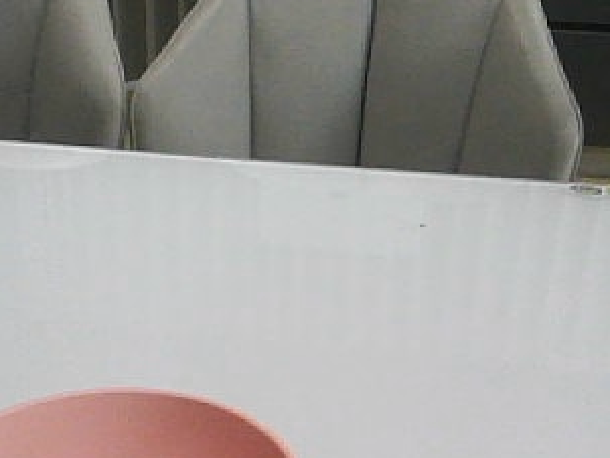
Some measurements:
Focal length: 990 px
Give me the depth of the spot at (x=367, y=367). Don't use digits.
fifty-five centimetres
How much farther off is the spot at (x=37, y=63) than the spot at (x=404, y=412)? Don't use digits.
sixty-one centimetres
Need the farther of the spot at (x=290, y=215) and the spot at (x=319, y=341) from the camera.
the spot at (x=290, y=215)
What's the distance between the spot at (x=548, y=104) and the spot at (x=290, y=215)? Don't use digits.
thirty-seven centimetres
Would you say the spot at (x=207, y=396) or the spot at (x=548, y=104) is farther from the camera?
the spot at (x=548, y=104)
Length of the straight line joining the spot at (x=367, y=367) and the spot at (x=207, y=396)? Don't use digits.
nine centimetres
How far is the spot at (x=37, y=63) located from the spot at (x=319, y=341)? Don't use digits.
sixty-seven centimetres
